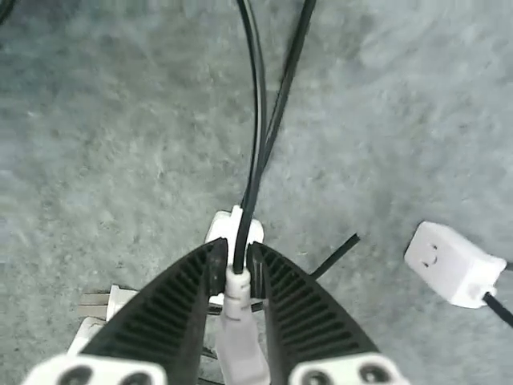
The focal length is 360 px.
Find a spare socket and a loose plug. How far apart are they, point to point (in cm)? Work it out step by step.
Spare socket: at (449, 263), depth ≈ 19.5 cm
Loose plug: at (103, 303), depth ≈ 20.9 cm
Difference in the image plane ≈ 19.4 cm
Depth difference = 20.9 - 19.5 = 1.4 cm
Total distance = √(difference in the image plane² + depth difference²) = √(19.4² + 1.4²) = 19.5 cm
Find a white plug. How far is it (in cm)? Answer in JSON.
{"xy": [236, 322], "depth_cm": 12.8}
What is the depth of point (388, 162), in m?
0.211
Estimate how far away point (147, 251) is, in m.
0.208
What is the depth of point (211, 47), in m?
0.177
